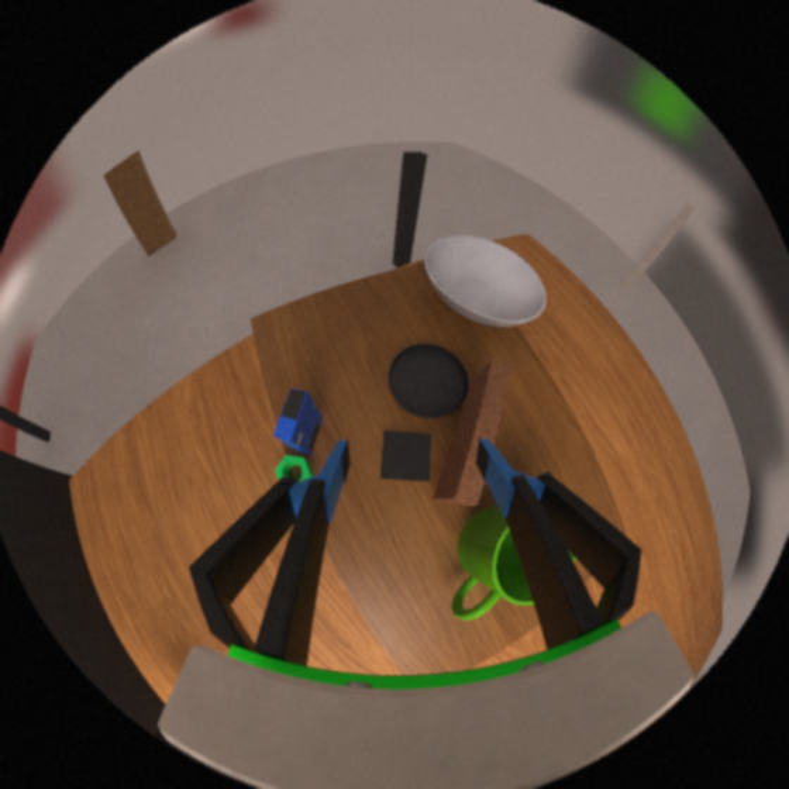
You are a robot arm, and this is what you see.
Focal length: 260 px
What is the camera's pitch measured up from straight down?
23°
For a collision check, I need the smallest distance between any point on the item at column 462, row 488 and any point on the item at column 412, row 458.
1.0 centimetres
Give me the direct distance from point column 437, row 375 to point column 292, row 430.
17.0 centimetres
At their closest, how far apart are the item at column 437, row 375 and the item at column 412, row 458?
1.5 centimetres
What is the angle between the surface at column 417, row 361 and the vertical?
90°
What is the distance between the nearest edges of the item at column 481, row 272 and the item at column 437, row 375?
4.7 centimetres
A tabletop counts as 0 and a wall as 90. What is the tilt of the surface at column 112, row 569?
0°
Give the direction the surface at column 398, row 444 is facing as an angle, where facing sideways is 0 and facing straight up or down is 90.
90°
